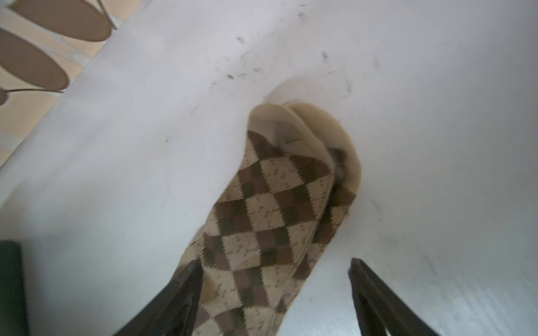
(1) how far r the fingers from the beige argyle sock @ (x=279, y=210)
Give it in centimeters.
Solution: 4.9 cm.
